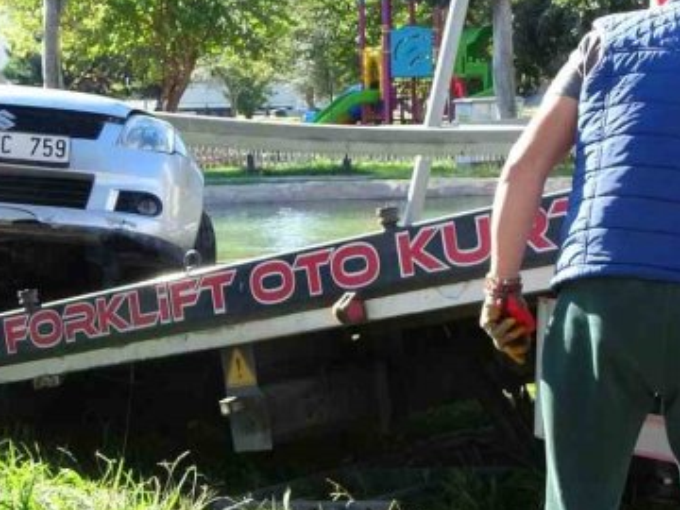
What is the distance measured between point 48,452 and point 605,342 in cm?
348

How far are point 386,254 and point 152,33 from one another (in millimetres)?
42492

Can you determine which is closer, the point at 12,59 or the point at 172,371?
the point at 172,371

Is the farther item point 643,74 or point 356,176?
point 356,176

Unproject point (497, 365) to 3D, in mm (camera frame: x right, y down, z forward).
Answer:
(560, 392, 5327)

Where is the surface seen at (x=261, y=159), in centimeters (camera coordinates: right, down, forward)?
(-179, -217, 3450)

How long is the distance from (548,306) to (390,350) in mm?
1364

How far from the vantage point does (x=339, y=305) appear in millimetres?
4588

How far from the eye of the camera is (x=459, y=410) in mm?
6419

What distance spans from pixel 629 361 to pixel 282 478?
2998 millimetres

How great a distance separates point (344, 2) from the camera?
2322 inches

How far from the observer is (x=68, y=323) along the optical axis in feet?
17.5

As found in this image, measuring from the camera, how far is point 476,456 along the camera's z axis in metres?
5.58

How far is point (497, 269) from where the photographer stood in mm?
3401

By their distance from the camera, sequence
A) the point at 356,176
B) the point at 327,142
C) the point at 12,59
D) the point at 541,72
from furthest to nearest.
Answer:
the point at 12,59 > the point at 541,72 > the point at 356,176 > the point at 327,142

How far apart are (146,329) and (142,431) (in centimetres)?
127

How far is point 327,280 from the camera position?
4.63 meters

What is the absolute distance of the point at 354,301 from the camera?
4.55 m

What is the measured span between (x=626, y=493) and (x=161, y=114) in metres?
2.13

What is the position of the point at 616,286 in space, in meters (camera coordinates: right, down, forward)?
(0.59, 0.07, 3.18)

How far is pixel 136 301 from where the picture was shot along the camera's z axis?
202 inches

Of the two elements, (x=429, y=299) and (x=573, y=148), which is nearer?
(x=573, y=148)

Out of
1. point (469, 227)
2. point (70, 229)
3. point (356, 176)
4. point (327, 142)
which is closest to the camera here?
point (469, 227)
